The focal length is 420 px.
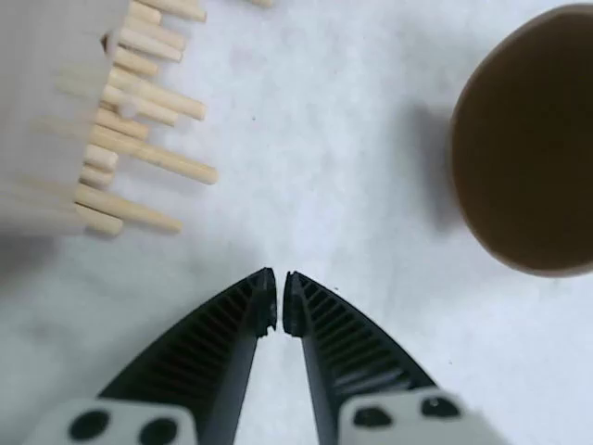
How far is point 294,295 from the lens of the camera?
0.116 meters

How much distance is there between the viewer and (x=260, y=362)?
0.488 feet

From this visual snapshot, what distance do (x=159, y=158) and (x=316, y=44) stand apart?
73 millimetres

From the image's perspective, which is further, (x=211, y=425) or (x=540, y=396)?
(x=540, y=396)

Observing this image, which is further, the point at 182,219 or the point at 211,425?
the point at 182,219

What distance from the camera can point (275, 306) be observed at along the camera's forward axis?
124mm

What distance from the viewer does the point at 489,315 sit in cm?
17.7

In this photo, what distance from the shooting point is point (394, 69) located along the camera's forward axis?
16.6cm

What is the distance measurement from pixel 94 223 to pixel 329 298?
7.6 centimetres

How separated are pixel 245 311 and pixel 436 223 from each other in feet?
0.308

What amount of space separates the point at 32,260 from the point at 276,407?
9.4 centimetres

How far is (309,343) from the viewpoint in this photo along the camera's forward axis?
100 mm

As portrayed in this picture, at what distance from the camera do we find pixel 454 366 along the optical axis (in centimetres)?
17.1

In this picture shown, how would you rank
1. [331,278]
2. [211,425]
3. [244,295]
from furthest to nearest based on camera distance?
[331,278] > [244,295] > [211,425]

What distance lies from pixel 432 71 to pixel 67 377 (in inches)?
6.77

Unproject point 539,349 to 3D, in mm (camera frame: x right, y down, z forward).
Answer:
(102, 56, 184)

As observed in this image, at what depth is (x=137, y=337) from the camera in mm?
136

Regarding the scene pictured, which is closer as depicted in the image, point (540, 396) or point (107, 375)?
point (107, 375)

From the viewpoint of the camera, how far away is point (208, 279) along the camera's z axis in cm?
14.4

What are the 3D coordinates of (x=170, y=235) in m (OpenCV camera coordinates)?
(-0.046, 0.004, 0.141)

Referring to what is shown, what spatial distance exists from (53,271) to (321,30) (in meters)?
0.125

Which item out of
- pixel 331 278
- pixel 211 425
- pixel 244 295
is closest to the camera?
pixel 211 425

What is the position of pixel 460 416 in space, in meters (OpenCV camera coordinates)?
(0.027, 0.034, 0.073)
